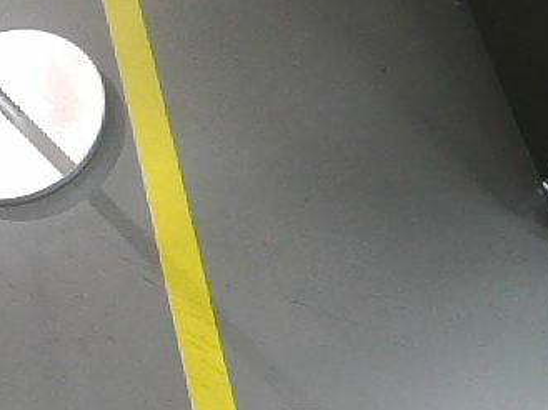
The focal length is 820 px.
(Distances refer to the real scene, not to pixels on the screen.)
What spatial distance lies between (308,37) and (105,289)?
47.8 cm

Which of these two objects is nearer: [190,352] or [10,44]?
[190,352]

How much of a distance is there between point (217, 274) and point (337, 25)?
0.42m

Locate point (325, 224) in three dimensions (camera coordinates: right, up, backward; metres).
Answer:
(0.071, -0.027, -1.127)

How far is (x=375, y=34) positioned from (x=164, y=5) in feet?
1.09

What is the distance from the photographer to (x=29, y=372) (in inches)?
43.18

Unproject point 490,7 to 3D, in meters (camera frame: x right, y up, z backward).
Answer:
(0.289, 0.264, -1.112)

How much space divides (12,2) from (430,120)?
2.277ft

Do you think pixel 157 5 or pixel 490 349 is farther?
pixel 157 5

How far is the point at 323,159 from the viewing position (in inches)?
45.77

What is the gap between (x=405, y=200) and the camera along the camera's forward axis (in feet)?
3.69

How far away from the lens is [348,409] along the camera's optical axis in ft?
3.38

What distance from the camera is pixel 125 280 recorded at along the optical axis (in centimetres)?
112.9

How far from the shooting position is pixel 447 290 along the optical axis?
1.07m

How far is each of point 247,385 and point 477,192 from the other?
0.41m

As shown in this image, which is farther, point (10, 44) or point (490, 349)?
point (10, 44)

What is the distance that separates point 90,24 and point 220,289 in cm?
49.0

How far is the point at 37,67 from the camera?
1.24m

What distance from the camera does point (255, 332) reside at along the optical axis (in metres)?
1.08

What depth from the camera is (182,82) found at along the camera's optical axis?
1.24 meters

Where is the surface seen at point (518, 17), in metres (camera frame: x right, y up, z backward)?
(0.299, 0.229, -1.017)
